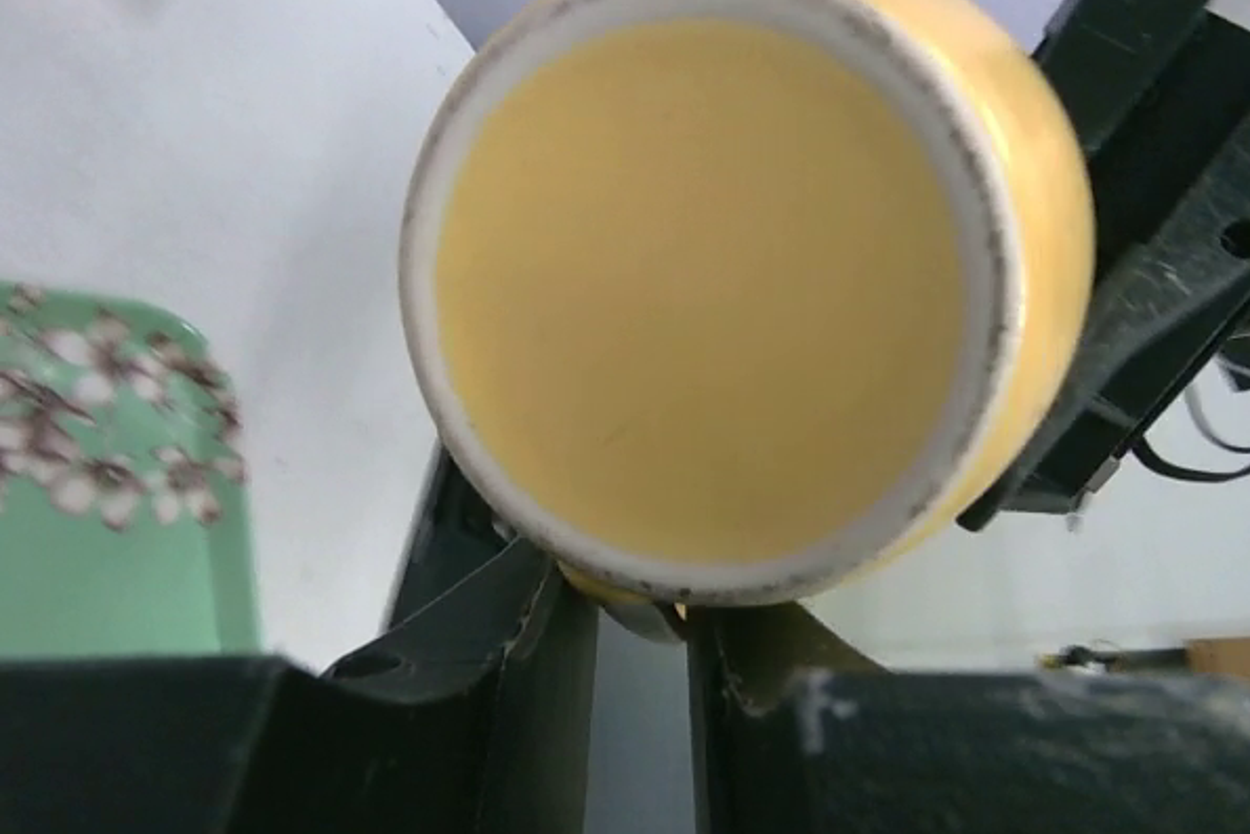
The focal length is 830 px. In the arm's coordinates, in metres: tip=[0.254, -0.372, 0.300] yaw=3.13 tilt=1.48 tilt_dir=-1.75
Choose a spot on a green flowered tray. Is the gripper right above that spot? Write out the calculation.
Green flowered tray: pixel (122, 498)
Spot straight below the gripper: left of the image
Gap right in the image ≈ 0.042 m
Gap up in the image ≈ 0.068 m
Image right, in the arm's axes = (cos(yaw), sin(yaw)) = (cos(3.13), sin(3.13)) = (-1.000, 0.012)
Image up, in the arm's axes = (-sin(yaw), cos(yaw)) = (-0.012, -1.000)
Move = gap right * image right + gap up * image up = 0.042 * (-1.000, 0.012) + 0.068 * (-0.012, -1.000) = (-0.043, -0.067) m
Goal = tip + move = (0.254, -0.372) + (-0.043, -0.067) = (0.211, -0.439) m
Distance to move = sqrt((-0.043)^2 + (-0.067)^2) = 0.080 m
Lined up (within 0.02 m)? 0.080 >= 0.02, so no
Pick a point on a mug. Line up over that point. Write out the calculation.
Mug: pixel (748, 219)
Spot straight below the gripper: left of the image
Gap right in the image ≈ -0.068 m (measured in the arm's xy plane; from this camera angle, the point appears right of the landing spot)
Gap up in the image ≈ -0.007 m
Image right, in the arm's axes = (cos(yaw), sin(yaw)) = (cos(3.13), sin(3.13)) = (-1.000, 0.012)
Image up, in the arm's axes = (-sin(yaw), cos(yaw)) = (-0.012, -1.000)
Move = gap right * image right + gap up * image up = -0.068 * (-1.000, 0.012) + (-0.007) * (-0.012, -1.000) = (0.068, 0.006) m
Goal = tip + move = (0.254, -0.372) + (0.068, 0.006) = (0.322, -0.366) m
Distance to move = sqrt(0.068^2 + 0.006^2) = 0.068 m
Lined up before the move (within 0.02 m)? 0.068 >= 0.02, so no
